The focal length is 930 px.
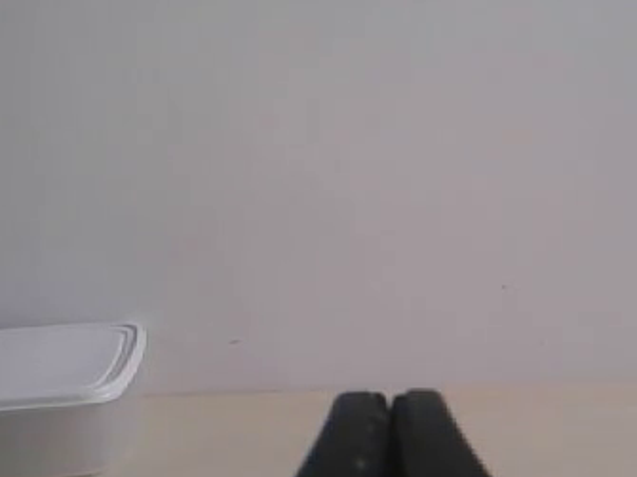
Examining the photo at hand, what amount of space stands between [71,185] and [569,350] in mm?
386

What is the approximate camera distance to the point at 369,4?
620mm

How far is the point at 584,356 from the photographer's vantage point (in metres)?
0.71

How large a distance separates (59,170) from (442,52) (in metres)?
0.28

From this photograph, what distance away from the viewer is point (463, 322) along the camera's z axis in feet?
2.31

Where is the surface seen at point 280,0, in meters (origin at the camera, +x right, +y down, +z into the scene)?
(-0.025, -0.158, 0.621)

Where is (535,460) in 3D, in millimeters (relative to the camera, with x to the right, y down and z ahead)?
(143, 146, 617)

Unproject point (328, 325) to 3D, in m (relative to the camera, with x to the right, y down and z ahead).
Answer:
(0.007, 0.066, 0.708)

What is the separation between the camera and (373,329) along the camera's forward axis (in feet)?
2.32

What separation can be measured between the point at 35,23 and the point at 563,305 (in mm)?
423

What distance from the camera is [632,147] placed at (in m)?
0.65

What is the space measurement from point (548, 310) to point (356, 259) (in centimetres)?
15.0

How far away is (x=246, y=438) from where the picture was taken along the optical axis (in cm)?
67.1

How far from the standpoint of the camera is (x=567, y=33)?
24.50 inches

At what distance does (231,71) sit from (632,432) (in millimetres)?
372

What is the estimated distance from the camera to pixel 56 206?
679 millimetres

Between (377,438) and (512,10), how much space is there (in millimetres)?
559

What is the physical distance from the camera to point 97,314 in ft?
2.33
